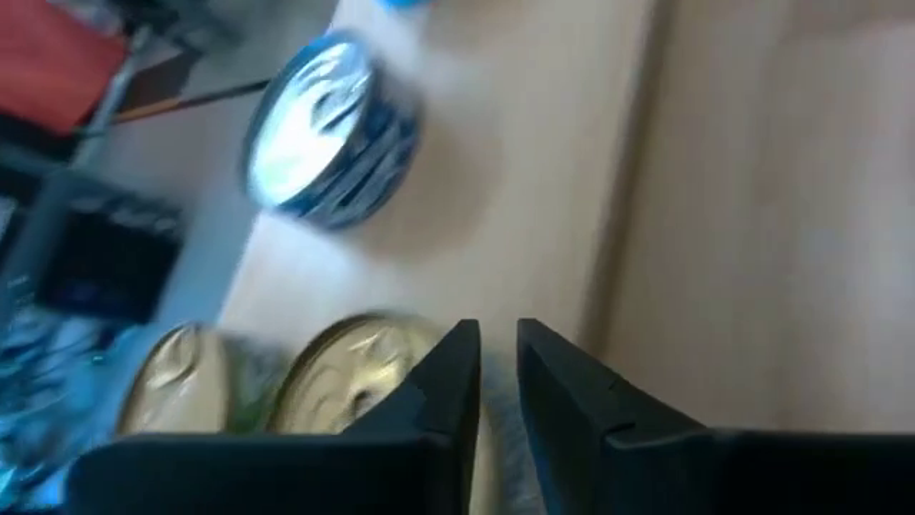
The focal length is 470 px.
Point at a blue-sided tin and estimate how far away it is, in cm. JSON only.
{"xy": [332, 138], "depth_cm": 18.1}
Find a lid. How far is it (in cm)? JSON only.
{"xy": [316, 97], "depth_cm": 19.6}
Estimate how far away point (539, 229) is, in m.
0.154
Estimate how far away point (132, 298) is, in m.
2.297
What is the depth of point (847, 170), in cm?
14.7
